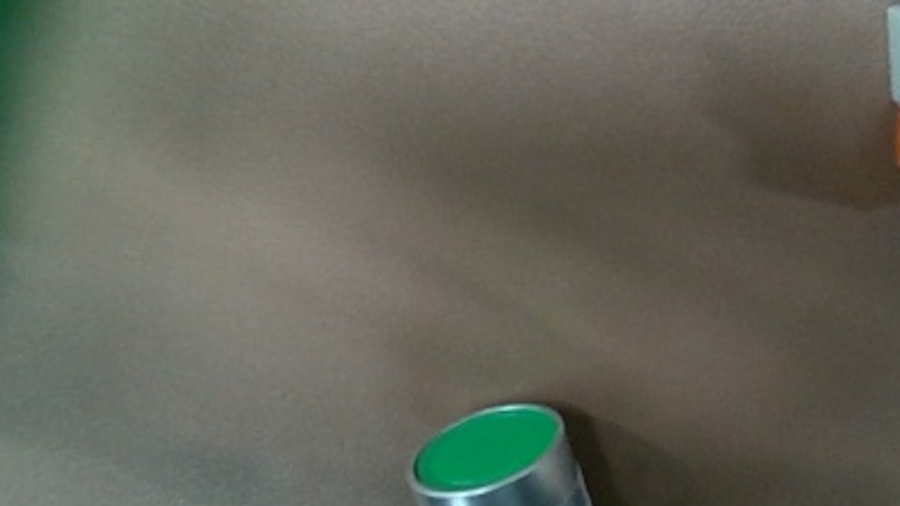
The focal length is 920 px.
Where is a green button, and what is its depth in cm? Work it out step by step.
Position in the image: (485, 447)
Edge pixels: (421, 481), (551, 416)
Size in the image = √((551 − 421)² + (481 − 416)²) = 145 px
Actual size ≈ 2.4 cm
Depth = focal length × actual size / size in the image = 920 × 2.4 / 145 = 15.2 cm
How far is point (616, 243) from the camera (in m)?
0.151
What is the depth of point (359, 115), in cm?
14.8
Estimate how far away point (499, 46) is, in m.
0.142
